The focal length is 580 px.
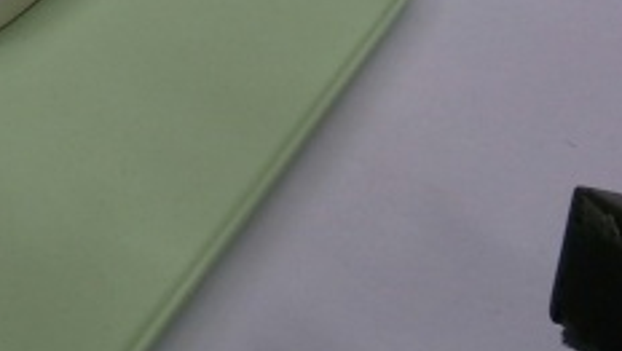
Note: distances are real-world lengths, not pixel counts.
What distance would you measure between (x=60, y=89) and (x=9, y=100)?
1.8 cm

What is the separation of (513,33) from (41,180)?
174 mm

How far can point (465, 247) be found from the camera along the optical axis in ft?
0.577

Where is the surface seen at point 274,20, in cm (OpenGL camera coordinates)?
(-1.4, 5.8, -21.9)

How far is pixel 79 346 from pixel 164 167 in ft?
0.197

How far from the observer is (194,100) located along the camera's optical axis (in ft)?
0.641

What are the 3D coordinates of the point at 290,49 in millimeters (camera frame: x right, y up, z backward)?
(-8, 45, -211)

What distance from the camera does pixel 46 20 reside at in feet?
0.698

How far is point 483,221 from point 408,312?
0.124ft

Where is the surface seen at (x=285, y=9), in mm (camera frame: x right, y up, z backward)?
(-10, 63, -223)

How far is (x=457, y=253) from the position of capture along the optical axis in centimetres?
17.5

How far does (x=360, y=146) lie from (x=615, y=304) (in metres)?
0.114

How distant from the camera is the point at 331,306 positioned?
0.531 ft

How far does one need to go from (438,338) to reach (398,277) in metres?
0.019

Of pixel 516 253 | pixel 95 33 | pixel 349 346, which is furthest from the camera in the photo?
pixel 95 33

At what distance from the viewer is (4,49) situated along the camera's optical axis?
20.3 cm

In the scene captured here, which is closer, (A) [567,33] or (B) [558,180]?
(B) [558,180]

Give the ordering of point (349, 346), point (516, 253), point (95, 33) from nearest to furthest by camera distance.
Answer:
point (349, 346), point (516, 253), point (95, 33)

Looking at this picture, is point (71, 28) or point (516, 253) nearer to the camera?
point (516, 253)

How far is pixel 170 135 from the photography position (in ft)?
0.612

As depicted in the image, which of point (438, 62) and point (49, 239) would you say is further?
point (438, 62)

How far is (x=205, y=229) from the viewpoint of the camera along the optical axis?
0.553 feet

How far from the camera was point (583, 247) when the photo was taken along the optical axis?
3.46 inches
